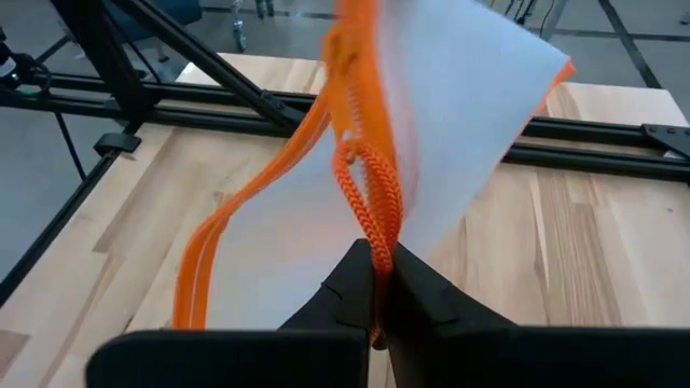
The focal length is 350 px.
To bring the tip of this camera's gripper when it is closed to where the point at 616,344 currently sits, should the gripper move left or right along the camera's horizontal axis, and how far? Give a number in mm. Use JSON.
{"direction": "right", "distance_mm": 17}

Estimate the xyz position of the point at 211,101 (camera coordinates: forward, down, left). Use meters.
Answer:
(0.518, -0.137, 0.192)

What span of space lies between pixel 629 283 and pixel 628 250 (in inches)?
1.60

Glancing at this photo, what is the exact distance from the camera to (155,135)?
494mm

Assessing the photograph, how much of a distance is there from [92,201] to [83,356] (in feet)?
0.62

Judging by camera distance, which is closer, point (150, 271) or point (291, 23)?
point (150, 271)

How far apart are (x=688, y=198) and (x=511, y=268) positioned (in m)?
0.24

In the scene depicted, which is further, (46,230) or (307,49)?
(307,49)

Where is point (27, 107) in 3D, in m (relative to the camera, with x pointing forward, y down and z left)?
(0.540, -0.136, 0.487)

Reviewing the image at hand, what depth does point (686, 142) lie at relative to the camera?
1.393 ft

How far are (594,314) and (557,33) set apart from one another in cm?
253.7

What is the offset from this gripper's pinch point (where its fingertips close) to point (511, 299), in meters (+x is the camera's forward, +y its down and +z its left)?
(0.232, 0.083, -0.155)

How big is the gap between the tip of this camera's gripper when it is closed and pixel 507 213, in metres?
0.34

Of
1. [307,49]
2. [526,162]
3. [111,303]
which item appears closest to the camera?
[111,303]

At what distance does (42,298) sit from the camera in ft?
1.16

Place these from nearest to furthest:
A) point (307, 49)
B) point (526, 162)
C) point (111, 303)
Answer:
point (111, 303) < point (526, 162) < point (307, 49)

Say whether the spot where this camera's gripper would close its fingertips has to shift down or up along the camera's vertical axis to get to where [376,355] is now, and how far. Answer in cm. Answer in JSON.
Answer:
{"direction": "down", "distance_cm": 12.5}

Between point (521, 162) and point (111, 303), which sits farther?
point (521, 162)

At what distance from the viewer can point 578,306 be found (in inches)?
13.14

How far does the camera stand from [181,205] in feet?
1.38

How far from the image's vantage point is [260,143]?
47.8 cm

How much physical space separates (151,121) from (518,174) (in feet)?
1.67

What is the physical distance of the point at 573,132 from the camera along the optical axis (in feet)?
1.50

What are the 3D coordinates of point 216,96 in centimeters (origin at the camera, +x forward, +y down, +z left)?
(51.4, -14.4, 18.4)

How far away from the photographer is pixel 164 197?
427 mm

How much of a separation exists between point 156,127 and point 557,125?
55.3cm

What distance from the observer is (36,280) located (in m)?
0.36
